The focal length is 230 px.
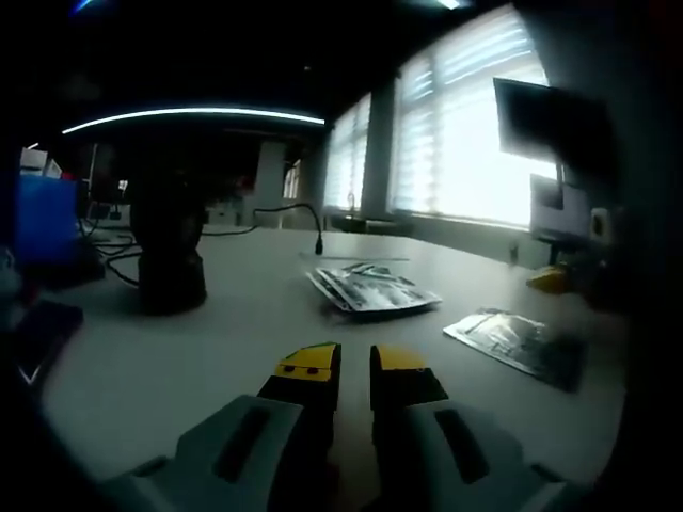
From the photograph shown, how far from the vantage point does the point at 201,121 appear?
2.860 metres

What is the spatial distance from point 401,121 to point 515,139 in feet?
5.686

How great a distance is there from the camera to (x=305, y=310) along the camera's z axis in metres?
0.263

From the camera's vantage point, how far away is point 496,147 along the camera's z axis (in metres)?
1.114

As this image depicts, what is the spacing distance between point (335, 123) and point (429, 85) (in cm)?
252.8

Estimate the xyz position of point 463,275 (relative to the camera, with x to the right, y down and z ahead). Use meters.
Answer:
(0.278, 0.066, 0.492)

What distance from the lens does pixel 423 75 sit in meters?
1.666

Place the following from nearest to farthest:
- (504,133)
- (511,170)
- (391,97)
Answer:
(504,133) < (511,170) < (391,97)

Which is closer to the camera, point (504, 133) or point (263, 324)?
point (263, 324)

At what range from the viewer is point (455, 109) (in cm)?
139.7

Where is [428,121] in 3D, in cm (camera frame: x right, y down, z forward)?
(72.0, -114.5, 171.0)

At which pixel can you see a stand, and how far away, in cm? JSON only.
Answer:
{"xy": [169, 251], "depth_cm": 16.8}

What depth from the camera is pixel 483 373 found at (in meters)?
0.140

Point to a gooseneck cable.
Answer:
[318, 239]

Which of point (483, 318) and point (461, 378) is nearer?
point (461, 378)

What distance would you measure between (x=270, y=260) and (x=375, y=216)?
2156 mm

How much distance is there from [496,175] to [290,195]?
191.15 inches

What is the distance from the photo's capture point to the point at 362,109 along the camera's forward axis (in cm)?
285.0

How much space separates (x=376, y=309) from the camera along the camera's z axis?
0.250m

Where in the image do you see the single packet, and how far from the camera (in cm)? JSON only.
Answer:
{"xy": [518, 344], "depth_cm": 17.3}
